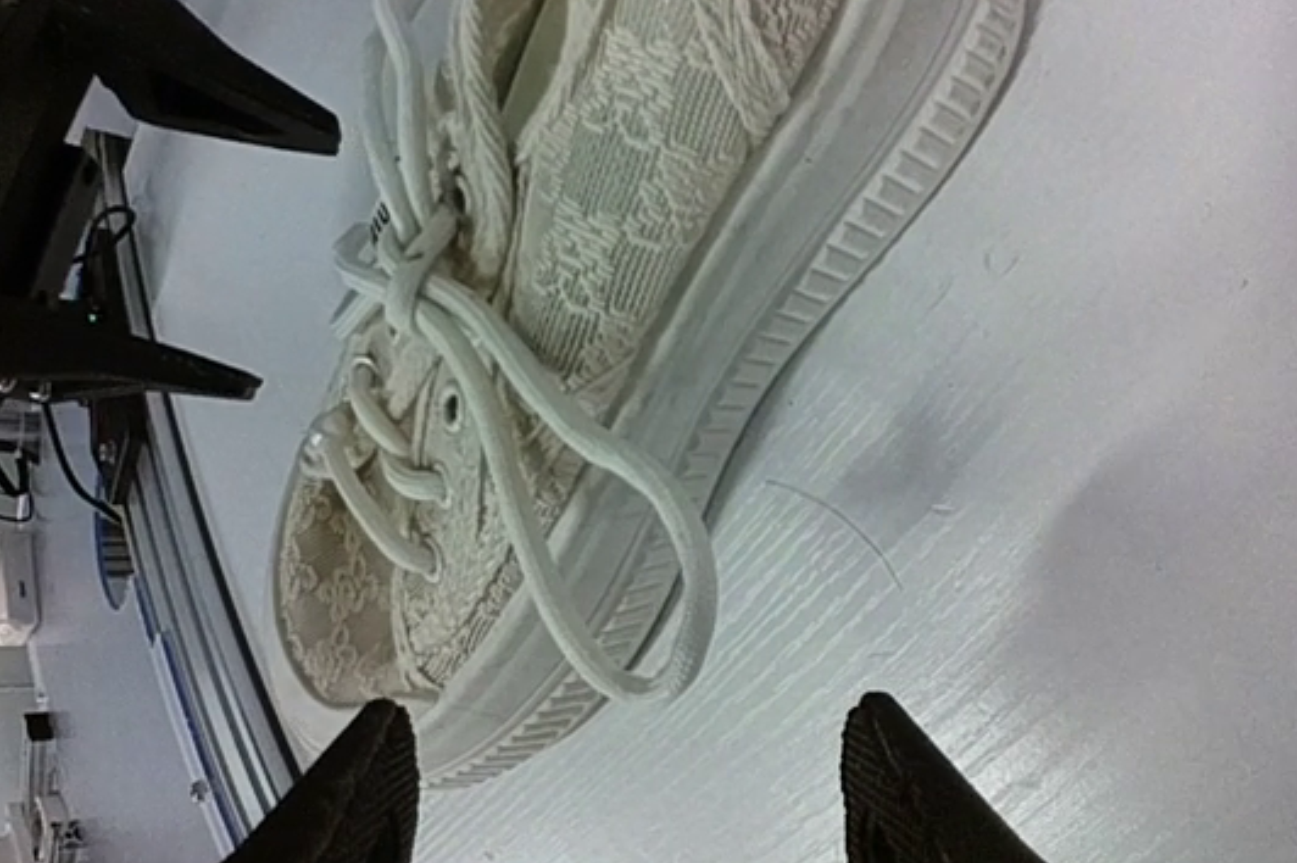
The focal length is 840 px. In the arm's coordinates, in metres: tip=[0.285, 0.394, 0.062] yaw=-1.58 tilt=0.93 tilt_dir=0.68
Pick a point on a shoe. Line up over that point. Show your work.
Shoe: pixel (737, 15)
Spot straight below the gripper: (873, 642)
Offset right in the picture ≈ 0.015 m, after correcting for the viewing angle (in raw pixels, the point is left of the landing spot)
Offset up in the picture ≈ 0.089 m
Picture right, in the arm's axes = (cos(yaw), sin(yaw)) = (cos(-1.58), sin(-1.58)) = (-0.009, -1.000)
Picture up, in the arm's axes = (-sin(yaw), cos(yaw)) = (1.000, -0.009)
Move = offset right · picture right + offset up · picture up = 0.015 · (-0.009, -1.000) + 0.089 · (1.000, -0.009) = (0.089, -0.016) m
Target = tip + move = (0.285, 0.394) + (0.089, -0.016) = (0.374, 0.378) m
Length of the move = √(0.089² + (-0.016)²) = 0.090 m
Lined up already (within 0.02 m)? 0.090 ≥ 0.02, so no
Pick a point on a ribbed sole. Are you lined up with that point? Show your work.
Ribbed sole: pixel (917, 164)
Spot straight below the gripper: (873, 642)
Offset right in the picture ≈ 0.019 m
Offset up in the picture ≈ 0.082 m
Picture right, in the arm's axes = (cos(yaw), sin(yaw)) = (cos(-1.58), sin(-1.58)) = (-0.009, -1.000)
Picture up, in the arm's axes = (-sin(yaw), cos(yaw)) = (1.000, -0.009)
Move = offset right · picture right + offset up · picture up = 0.019 · (-0.009, -1.000) + 0.082 · (1.000, -0.009) = (0.082, -0.020) m
Target = tip + move = (0.285, 0.394) + (0.082, -0.020) = (0.367, 0.374) m
Length of the move = √(0.082² + (-0.020)²) = 0.084 m
Lined up (within 0.02 m)? 0.084 ≥ 0.02, so no
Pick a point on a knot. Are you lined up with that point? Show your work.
Knot: pixel (408, 262)
Spot straight below the gripper: (873, 642)
Offset right in the picture ≈ -0.049 m
Offset up in the picture ≈ 0.068 m
Picture right, in the arm's axes = (cos(yaw), sin(yaw)) = (cos(-1.58), sin(-1.58)) = (-0.009, -1.000)
Picture up, in the arm's axes = (-sin(yaw), cos(yaw)) = (1.000, -0.009)
Move = offset right · picture right + offset up · picture up = -0.049 · (-0.009, -1.000) + 0.068 · (1.000, -0.009) = (0.068, 0.048) m
Target = tip + move = (0.285, 0.394) + (0.068, 0.048) = (0.353, 0.442) m
Length of the move = √(0.068² + 0.048²) = 0.083 m
Lined up (within 0.02 m)? 0.083 ≥ 0.02, so no
